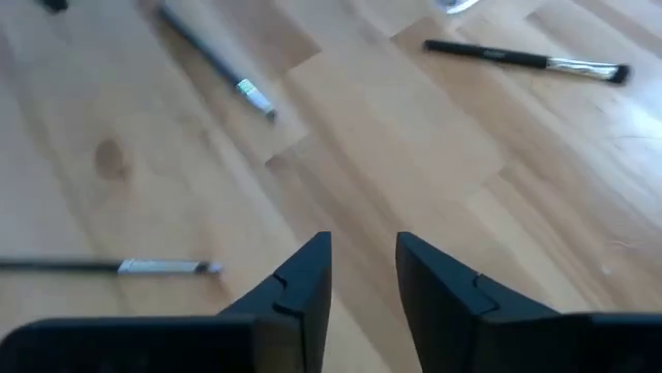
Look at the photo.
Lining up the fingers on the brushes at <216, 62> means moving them 9.4 centimetres left and 5.5 centimetres up.
